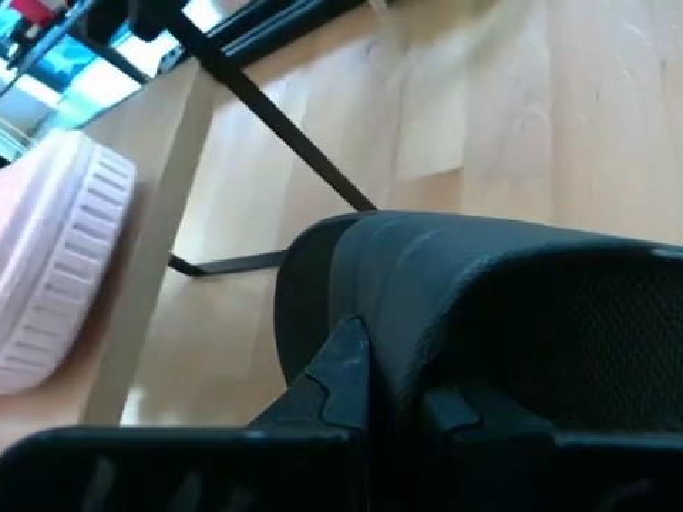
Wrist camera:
How far from the camera would you say point 209,465 is in millimeters? Answer in JSON.

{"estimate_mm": 34}

How far away from the viewer does point 90,278 sit in millimeters? Answer in JSON.

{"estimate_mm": 119}

I need the actual distance from point 503,76 to point 625,315, not the on-screen one. Give it in millimeters. Answer in JSON.

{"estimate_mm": 213}

What's the camera's distance to point 555,315 in millimeters? Answer in JSON.

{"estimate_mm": 98}

Depth reading at point 625,315 in millimeters? Answer in JSON.

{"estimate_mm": 95}

How far away does point 20,430 sit from the point where this was shot in millimeters? Answer in JSON.

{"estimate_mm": 135}

which of point 503,76 and point 167,326 does the camera see from farther away
Answer in JSON.

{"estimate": "point 167,326"}

